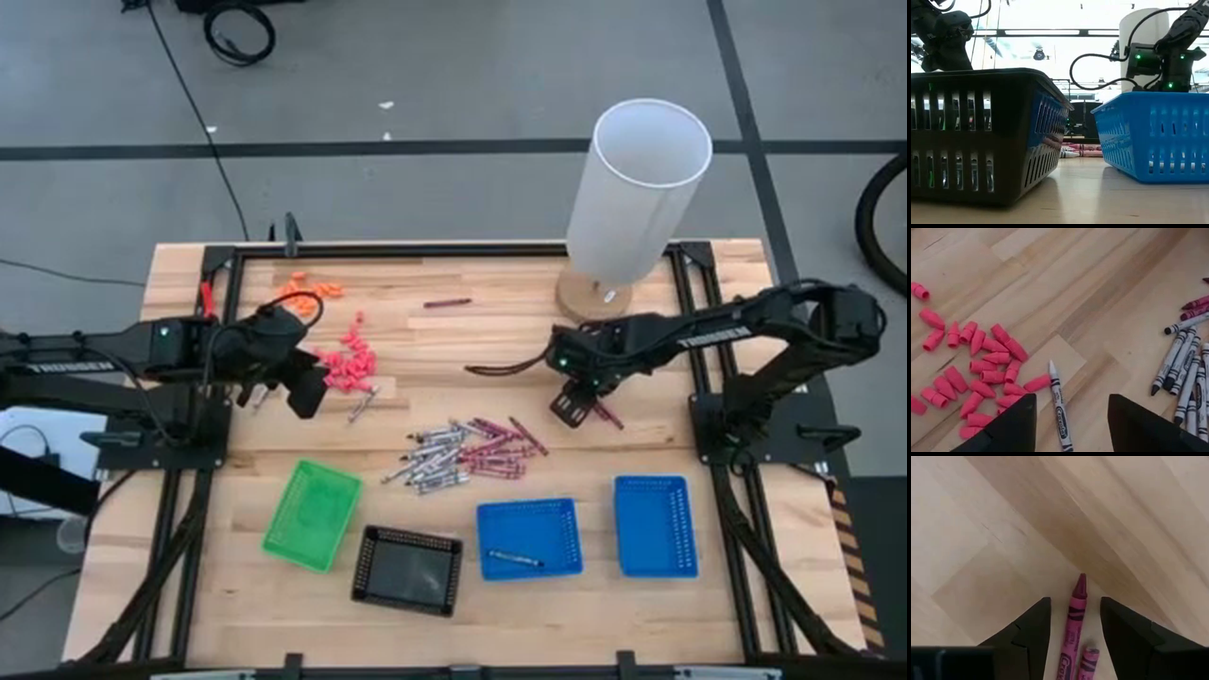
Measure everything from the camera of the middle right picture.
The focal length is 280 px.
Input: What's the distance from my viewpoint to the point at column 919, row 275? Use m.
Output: 0.277
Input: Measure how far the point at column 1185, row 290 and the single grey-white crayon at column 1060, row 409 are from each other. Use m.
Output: 0.228
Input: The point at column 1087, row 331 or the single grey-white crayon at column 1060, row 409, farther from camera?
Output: point at column 1087, row 331
